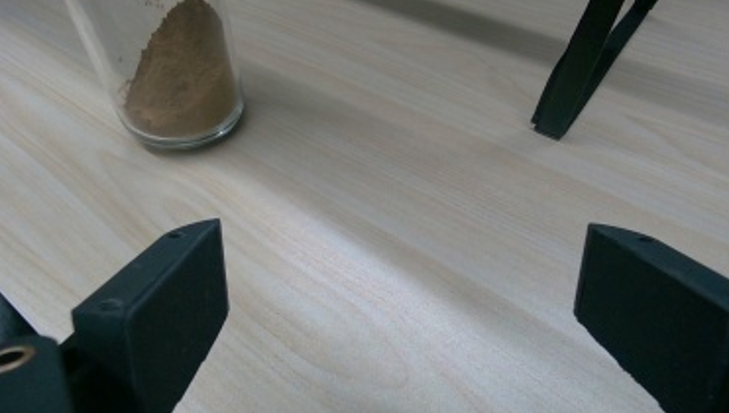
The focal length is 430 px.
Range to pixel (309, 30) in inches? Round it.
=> Roughly 10 inches
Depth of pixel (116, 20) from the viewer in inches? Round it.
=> Roughly 6 inches
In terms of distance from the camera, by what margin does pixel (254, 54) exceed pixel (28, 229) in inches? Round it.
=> Roughly 3 inches
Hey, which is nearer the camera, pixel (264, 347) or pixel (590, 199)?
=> Pixel (264, 347)
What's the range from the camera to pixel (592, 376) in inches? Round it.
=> Roughly 5 inches
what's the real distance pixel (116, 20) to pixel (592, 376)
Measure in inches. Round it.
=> Roughly 7 inches
